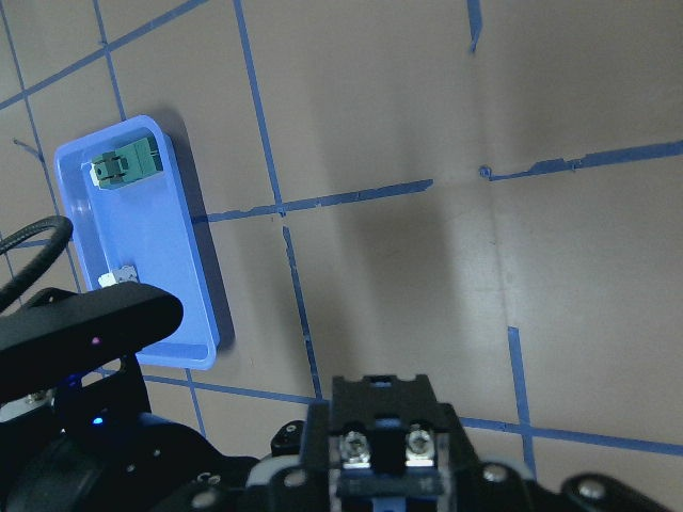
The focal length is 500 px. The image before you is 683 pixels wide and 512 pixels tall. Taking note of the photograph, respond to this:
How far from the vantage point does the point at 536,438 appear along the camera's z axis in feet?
1.497

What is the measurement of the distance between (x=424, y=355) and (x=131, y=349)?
0.340 meters

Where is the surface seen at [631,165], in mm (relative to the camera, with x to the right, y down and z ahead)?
(211, -66, 364)

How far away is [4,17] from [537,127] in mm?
812

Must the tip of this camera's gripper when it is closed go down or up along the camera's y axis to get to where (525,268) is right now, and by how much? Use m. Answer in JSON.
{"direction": "up", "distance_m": 0.047}

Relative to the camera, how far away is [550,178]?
396 mm

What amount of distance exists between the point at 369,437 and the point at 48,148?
0.837 m

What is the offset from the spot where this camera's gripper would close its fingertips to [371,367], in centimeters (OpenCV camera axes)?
(1.9, 6.4, 37.9)

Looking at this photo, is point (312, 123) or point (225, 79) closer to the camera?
point (312, 123)

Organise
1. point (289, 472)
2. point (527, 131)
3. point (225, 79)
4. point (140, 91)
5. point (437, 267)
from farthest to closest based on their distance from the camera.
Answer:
1. point (140, 91)
2. point (225, 79)
3. point (437, 267)
4. point (527, 131)
5. point (289, 472)

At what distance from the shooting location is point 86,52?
2.196 feet

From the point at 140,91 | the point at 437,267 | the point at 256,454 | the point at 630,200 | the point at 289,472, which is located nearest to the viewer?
the point at 289,472

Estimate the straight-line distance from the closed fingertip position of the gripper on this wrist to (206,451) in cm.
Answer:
9.5

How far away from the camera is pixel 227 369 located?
0.673 metres

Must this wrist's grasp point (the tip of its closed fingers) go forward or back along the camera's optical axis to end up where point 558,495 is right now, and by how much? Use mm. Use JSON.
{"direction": "back", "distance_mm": 50}

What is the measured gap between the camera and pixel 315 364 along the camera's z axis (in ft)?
1.914

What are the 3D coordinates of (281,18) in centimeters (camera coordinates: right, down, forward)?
(-6.2, -23.6, 49.2)

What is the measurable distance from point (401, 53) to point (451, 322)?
9.84 inches

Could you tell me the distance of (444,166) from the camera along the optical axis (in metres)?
0.440

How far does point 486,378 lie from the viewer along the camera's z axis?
469mm

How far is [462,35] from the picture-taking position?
40.5 centimetres

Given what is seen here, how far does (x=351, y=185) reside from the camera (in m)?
0.496

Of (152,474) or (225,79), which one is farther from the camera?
(225,79)

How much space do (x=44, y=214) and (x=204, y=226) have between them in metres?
0.385

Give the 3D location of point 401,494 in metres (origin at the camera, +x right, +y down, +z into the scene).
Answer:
(0.013, 0.055, 0.114)

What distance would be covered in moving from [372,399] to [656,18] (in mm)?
348

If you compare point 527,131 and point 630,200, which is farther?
point 527,131
